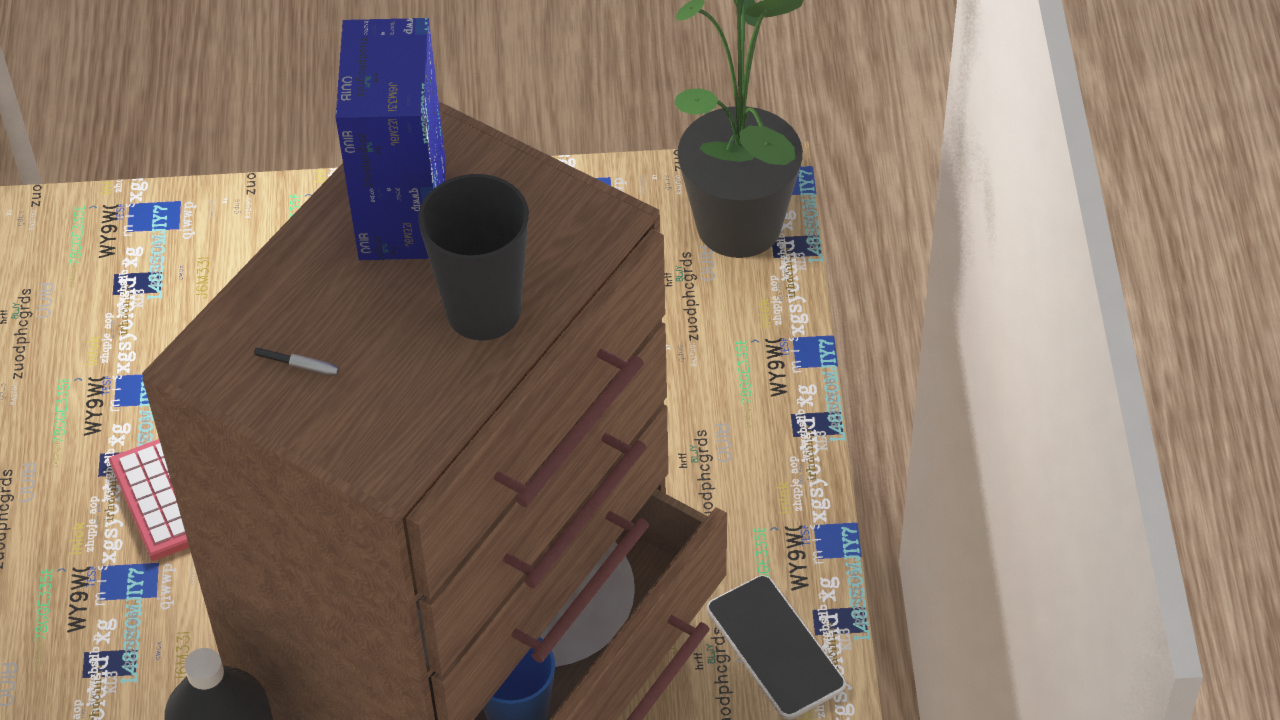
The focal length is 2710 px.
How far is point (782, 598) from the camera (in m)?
2.599
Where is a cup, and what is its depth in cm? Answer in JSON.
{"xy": [473, 230], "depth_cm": 205.9}
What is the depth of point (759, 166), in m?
2.787
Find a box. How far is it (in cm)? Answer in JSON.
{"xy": [389, 132], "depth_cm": 200.1}
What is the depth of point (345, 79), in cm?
200.9
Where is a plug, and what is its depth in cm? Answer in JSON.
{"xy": [300, 362], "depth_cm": 204.9}
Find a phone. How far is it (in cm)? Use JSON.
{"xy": [776, 647], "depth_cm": 256.7}
